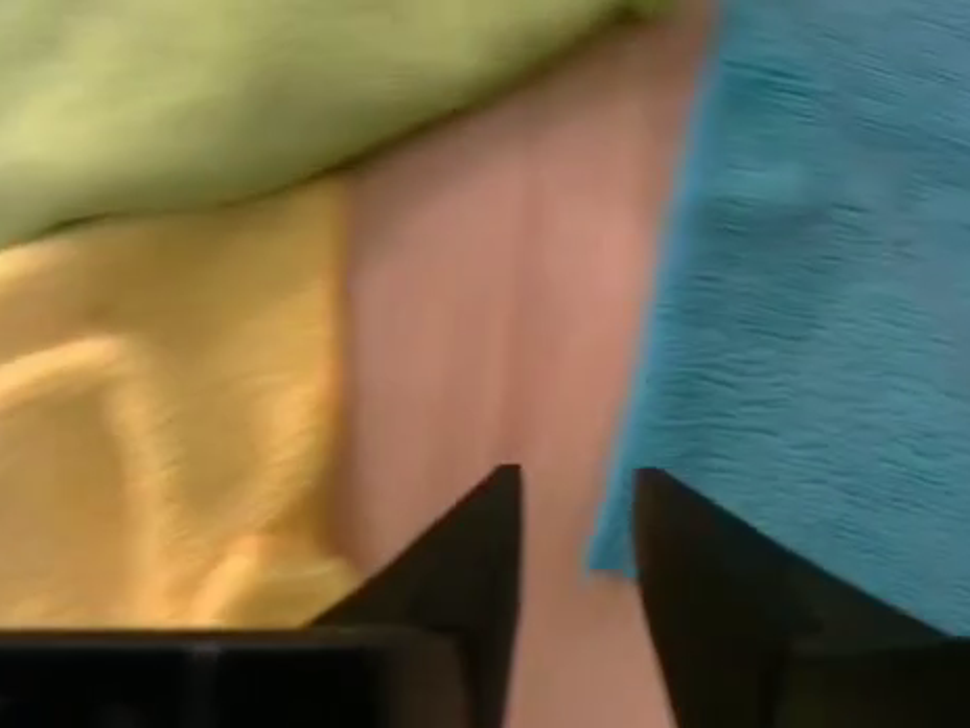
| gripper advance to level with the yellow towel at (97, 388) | 1.7 in |
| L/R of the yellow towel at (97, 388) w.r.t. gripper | left |
